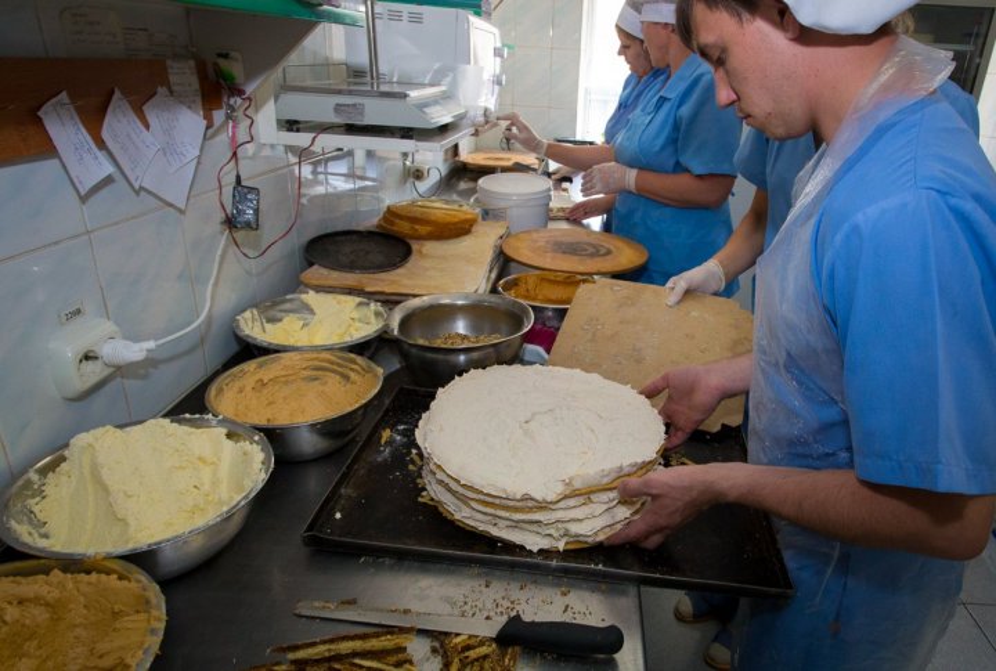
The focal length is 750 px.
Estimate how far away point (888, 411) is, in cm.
73.9
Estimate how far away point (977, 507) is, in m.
0.77
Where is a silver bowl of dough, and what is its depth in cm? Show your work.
Pixel: (295, 394)
Edge pixels: (205, 401), (375, 396)
Size in the image = √((375 - 205)² + (401 - 396)²) = 170 px
Physical size ≈ 26.2 cm
Distance from the camera = focal length × physical size / size in the image = 750 × 26.2 / 170 = 115.6 cm
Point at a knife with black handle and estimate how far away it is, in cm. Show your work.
Pixel: (483, 628)
Edge pixels: (295, 609), (621, 642)
Size in the image = √((621 - 295)² + (642 - 609)²) = 328 px
Physical size ≈ 35.0 cm
Distance from the camera = focal length × physical size / size in the image = 750 × 35.0 / 328 = 80.0 cm
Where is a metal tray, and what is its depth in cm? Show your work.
Pixel: (432, 537)
Edge pixels: (328, 495), (780, 558)
Size in the image = √((780 - 328)² + (558 - 495)²) = 456 px
Physical size ≈ 58.6 cm
Distance from the camera = focal length × physical size / size in the image = 750 × 58.6 / 456 = 96.4 cm
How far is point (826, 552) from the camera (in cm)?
99.2
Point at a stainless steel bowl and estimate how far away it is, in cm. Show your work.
Pixel: (313, 429)
Edge pixels: (210, 411), (368, 404)
Size in the image = √((368 - 210)² + (411 - 404)²) = 158 px
Physical size ≈ 22.7 cm
Distance from the camera = focal length × physical size / size in the image = 750 × 22.7 / 158 = 107.8 cm
